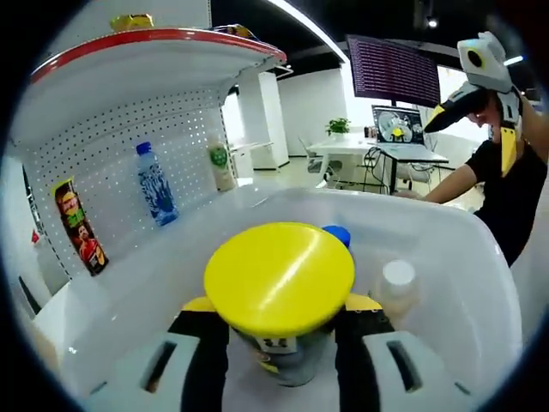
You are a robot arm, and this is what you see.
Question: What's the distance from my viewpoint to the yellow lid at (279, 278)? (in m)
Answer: 0.07 m.

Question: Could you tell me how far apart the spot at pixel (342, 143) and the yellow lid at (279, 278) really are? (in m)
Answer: 2.43 m.

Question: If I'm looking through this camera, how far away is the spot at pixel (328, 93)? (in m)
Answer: 3.83 m.

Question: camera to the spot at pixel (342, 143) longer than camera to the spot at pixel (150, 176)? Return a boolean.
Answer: True

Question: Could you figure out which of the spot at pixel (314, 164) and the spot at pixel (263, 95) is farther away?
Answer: The spot at pixel (263, 95).

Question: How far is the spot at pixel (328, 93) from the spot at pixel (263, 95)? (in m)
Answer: 1.65 m.

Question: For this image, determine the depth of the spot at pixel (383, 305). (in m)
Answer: 0.16 m.

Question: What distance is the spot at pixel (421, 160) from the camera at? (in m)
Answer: 0.62 m.

